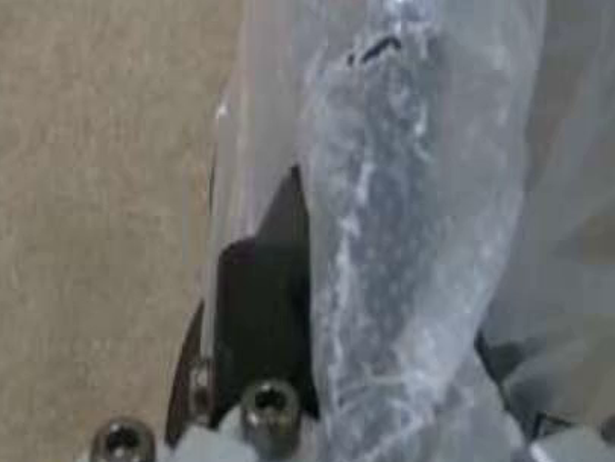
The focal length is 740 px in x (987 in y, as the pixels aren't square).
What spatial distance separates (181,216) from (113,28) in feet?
0.419

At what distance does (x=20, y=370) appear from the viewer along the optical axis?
42.3cm

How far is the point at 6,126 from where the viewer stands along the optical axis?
1.577ft

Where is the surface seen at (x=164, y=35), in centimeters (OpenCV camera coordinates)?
(-10.6, -10.9, 53.8)

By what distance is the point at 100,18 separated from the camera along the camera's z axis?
53.1 centimetres

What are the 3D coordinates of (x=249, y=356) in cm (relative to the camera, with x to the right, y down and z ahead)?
(-0.9, 1.4, 10.9)

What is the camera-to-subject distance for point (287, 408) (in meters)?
0.099

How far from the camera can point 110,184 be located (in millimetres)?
482

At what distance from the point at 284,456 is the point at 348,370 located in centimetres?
1.2

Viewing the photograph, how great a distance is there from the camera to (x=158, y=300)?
46.1cm

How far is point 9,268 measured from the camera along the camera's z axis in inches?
17.50

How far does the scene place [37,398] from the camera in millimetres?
419

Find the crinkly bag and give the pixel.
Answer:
[377, 289]
